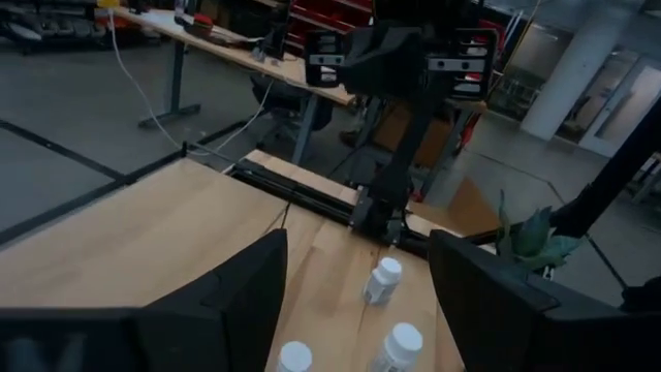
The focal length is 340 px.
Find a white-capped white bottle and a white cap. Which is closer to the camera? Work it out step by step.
White-capped white bottle: at (384, 279), depth ≈ 58.5 cm
White cap: at (294, 351), depth ≈ 40.1 cm
Compare the depths: 40.1 < 58.5
Closer: white cap
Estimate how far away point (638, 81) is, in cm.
447.2
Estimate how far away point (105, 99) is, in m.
2.778
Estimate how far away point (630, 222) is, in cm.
434.1
